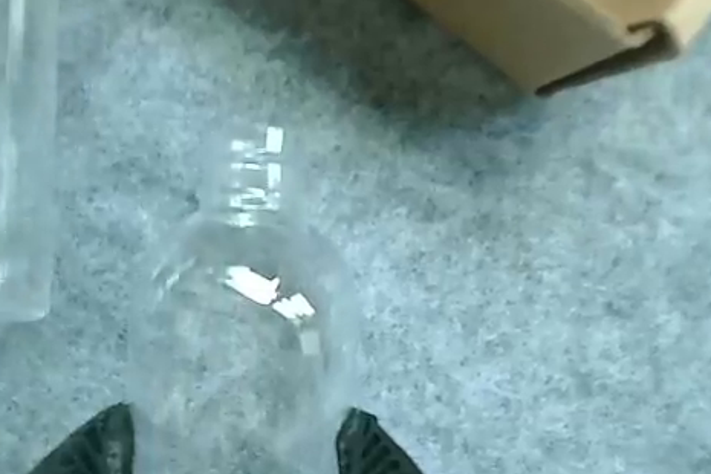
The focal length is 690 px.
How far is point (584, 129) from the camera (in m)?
0.126
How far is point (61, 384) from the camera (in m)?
0.132
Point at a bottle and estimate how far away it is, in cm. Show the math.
Position in the image: (242, 334)
Edges: (132, 394), (344, 409)
Size in pixels = sqrt((344 - 132)^2 + (409 - 394)^2) = 213 px
Real size: about 3.9 cm
Distance from the camera = focal length * real size / size in pixels = 690 * 3.9 / 213 = 12.6 cm
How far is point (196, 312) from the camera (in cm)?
12.3
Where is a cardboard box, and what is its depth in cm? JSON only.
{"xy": [564, 12], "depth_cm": 10.1}
